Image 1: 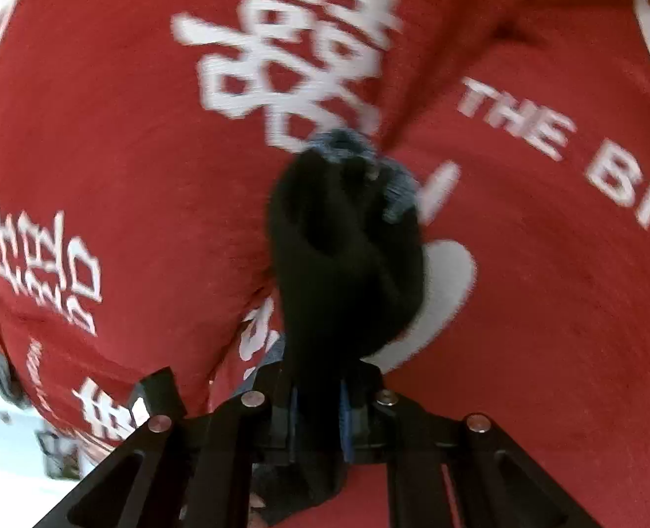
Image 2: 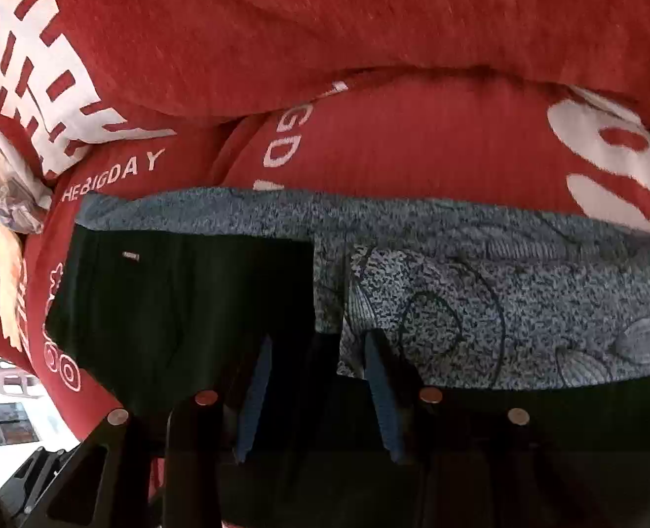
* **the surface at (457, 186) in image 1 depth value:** 19.5 cm.
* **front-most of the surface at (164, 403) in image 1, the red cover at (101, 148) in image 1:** The surface at (164, 403) in image 1.
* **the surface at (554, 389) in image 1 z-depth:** 11.1 cm.
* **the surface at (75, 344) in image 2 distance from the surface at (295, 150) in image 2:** 30.0 cm.
